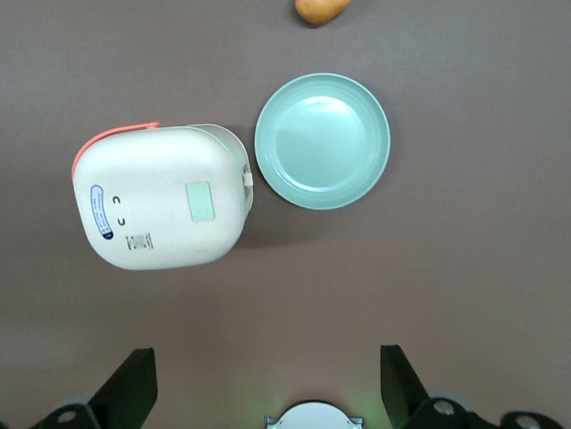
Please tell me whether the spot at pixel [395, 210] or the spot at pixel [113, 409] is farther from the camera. The spot at pixel [395, 210].
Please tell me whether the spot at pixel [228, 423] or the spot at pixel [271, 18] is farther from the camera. The spot at pixel [228, 423].
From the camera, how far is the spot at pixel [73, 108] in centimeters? Somewhere near 58.7cm.
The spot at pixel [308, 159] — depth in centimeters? That's 58.1cm.
